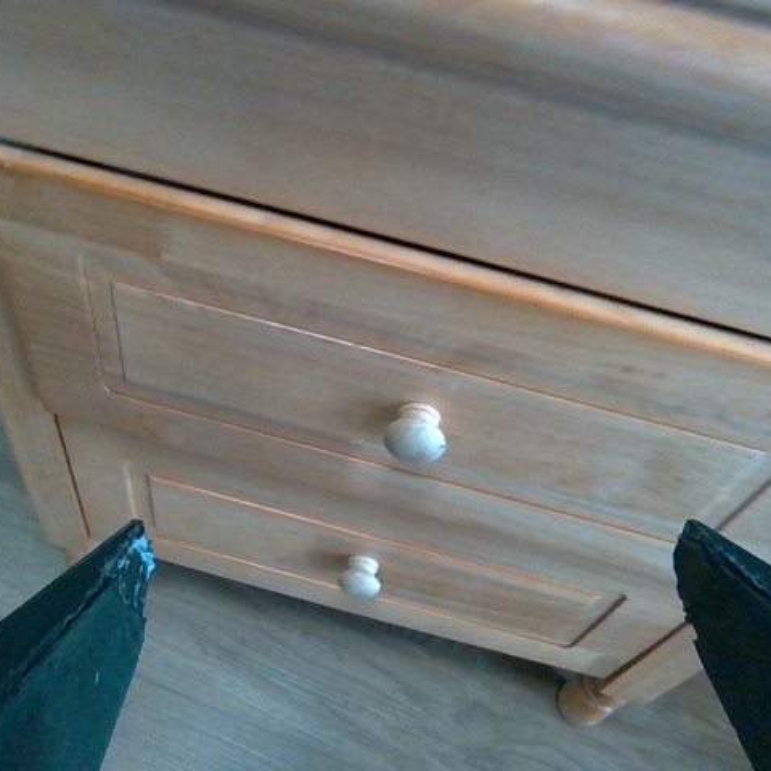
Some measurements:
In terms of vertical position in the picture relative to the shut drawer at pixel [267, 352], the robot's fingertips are further down.
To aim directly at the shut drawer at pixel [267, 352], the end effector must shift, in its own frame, down.
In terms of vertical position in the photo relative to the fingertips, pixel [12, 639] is further down.
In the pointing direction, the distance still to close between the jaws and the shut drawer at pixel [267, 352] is 0.16 metres.
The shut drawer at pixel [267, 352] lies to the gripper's left.
